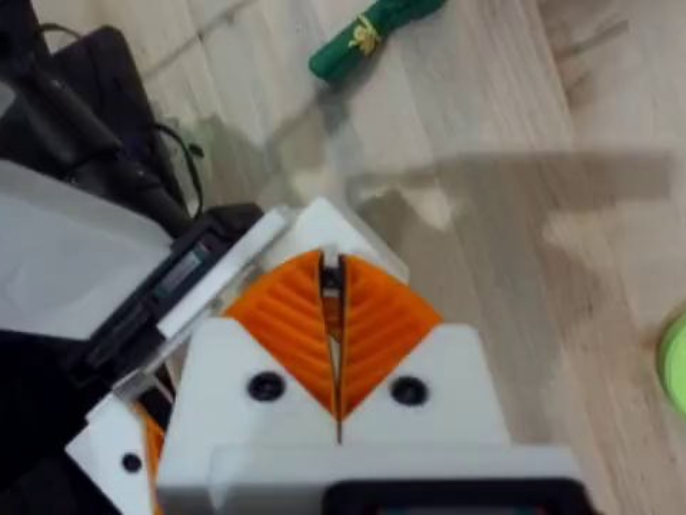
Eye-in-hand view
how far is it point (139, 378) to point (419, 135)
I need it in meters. It comes to 0.240 m.
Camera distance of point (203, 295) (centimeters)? Approximately 20.6 cm.
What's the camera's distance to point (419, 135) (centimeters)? It's about 36.7 cm away.
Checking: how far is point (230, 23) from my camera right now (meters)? About 0.384 m.
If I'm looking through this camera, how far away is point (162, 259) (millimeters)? I'd estimate 207 mm.
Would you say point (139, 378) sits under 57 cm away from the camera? yes
